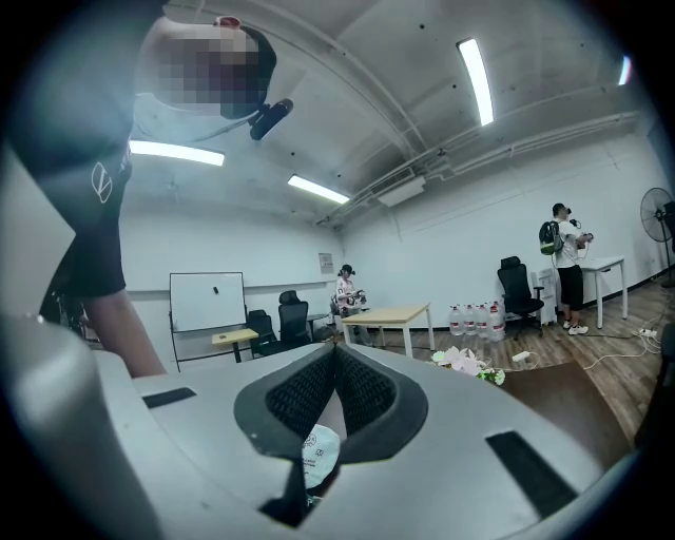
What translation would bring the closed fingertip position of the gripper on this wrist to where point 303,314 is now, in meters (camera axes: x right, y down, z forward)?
(-0.496, 0.648, 2.134)

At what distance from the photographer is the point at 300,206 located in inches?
139.72

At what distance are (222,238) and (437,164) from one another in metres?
4.22

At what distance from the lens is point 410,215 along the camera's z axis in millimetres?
3275

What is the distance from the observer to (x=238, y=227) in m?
2.86

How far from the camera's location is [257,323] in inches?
111.16

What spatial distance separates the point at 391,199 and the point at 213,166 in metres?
3.45

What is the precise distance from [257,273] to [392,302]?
3048 mm

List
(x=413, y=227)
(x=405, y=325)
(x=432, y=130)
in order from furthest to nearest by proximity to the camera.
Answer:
(x=413, y=227), (x=432, y=130), (x=405, y=325)

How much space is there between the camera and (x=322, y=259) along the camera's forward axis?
4198mm

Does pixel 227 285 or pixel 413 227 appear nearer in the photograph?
pixel 227 285

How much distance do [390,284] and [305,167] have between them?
3096 mm

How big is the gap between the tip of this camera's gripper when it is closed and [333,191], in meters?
2.87

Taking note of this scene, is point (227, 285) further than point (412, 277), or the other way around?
point (412, 277)

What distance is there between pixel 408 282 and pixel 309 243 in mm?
2563

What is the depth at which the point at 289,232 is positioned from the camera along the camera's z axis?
3666 millimetres

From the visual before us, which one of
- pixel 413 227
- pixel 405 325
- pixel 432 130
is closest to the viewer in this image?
pixel 405 325

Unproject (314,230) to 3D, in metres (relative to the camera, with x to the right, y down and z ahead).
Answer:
(-0.616, -0.980, 4.201)

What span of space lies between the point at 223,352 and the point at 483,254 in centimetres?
484.1

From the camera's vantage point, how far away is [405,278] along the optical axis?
3.38 metres

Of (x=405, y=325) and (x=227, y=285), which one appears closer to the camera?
(x=405, y=325)

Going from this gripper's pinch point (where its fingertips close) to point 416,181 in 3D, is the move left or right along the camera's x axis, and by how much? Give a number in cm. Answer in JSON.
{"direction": "right", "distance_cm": 147.4}

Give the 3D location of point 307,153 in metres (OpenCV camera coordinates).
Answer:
(-0.520, -1.953, 2.382)

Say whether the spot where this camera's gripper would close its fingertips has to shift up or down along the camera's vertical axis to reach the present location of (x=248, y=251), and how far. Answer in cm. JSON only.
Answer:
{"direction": "up", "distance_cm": 35.9}

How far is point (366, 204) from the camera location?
12.979 ft

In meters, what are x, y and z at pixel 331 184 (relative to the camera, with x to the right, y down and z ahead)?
(-0.132, -1.820, 3.267)

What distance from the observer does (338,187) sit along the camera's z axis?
339.4 centimetres
